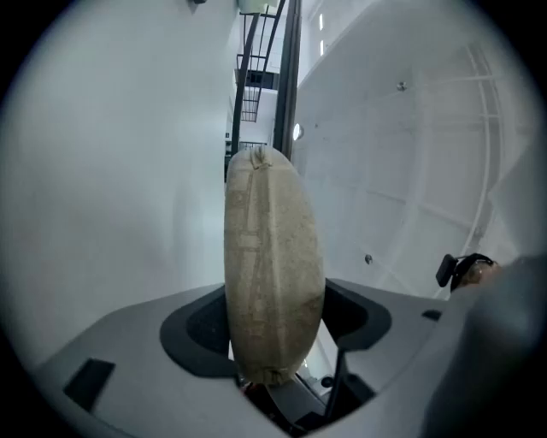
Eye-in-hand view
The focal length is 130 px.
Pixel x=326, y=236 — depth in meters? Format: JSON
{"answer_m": 2.78}
